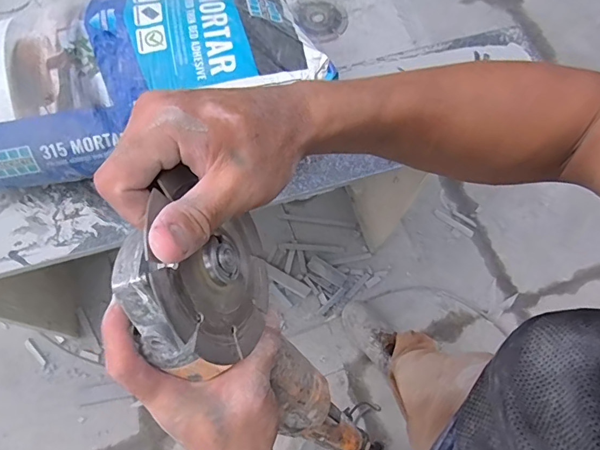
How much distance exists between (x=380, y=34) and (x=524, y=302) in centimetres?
98.3

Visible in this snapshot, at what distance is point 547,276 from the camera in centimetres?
140.0

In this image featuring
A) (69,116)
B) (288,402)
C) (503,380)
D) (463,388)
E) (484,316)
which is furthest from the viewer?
(484,316)

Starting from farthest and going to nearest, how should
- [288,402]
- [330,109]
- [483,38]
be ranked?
[483,38]
[288,402]
[330,109]

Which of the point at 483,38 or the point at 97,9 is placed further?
the point at 483,38

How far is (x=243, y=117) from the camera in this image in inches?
8.04

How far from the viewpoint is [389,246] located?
1440 mm

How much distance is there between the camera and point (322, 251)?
1425 mm

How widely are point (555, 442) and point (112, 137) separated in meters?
0.55

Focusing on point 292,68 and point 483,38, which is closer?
point 292,68

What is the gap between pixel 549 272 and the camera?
1405 millimetres

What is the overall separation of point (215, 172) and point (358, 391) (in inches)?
47.28

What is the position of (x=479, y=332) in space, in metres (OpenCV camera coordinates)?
(0.551, 0.330, 1.343)

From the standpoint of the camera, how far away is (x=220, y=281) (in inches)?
8.91

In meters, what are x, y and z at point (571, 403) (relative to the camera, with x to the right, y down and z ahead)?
(0.161, 0.106, 0.260)

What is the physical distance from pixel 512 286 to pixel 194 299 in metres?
1.40

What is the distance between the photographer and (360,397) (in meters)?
1.26

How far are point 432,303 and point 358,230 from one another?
0.33 m

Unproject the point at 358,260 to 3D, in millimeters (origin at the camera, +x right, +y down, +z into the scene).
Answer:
(189, 115, 1417)

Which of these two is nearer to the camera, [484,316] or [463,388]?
[463,388]

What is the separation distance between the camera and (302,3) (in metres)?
0.80

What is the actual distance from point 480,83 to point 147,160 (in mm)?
208

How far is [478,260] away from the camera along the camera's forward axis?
1439 millimetres
